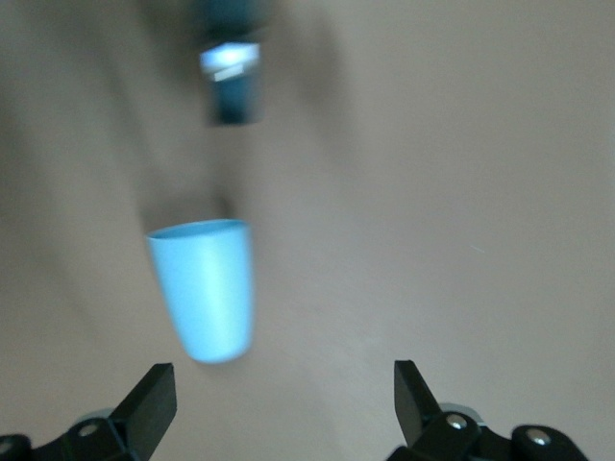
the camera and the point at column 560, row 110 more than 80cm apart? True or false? false
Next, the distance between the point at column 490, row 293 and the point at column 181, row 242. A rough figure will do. around 32cm
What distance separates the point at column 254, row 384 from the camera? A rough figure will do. around 36cm
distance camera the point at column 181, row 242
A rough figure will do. around 26cm
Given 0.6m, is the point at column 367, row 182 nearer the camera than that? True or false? true
